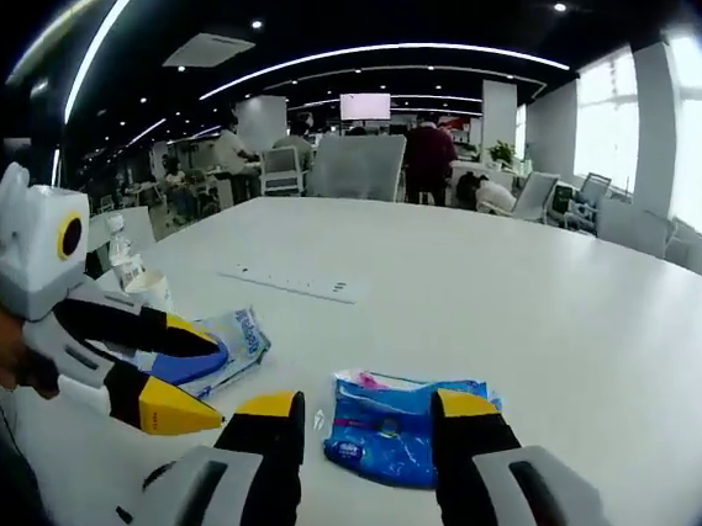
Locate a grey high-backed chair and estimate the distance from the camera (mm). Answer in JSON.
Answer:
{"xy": [354, 166], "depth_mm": 1112}

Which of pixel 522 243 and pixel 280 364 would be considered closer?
pixel 280 364

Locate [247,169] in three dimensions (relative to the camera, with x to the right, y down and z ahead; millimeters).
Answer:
(-1616, -1473, 3670)

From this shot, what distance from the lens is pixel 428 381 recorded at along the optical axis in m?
0.25

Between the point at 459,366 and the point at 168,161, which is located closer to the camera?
the point at 459,366

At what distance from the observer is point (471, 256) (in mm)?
517

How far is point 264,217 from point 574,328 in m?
0.88

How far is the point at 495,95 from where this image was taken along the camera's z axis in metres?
3.92

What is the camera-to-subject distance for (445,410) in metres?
0.08

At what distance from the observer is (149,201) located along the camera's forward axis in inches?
155.60

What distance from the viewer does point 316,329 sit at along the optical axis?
1.089ft

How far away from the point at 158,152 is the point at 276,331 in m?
6.04

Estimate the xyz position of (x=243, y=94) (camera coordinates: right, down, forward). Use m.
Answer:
(-2.480, -3.897, 4.710)

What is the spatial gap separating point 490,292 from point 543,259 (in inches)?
10.30

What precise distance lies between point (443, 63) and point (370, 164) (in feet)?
15.16

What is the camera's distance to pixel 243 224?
0.78 meters

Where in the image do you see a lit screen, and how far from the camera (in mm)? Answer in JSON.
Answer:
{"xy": [365, 106], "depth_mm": 3187}

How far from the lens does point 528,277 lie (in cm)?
43.0

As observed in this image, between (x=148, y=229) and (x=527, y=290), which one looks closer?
(x=527, y=290)

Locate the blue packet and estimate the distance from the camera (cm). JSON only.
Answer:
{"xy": [401, 434], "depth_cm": 16.9}
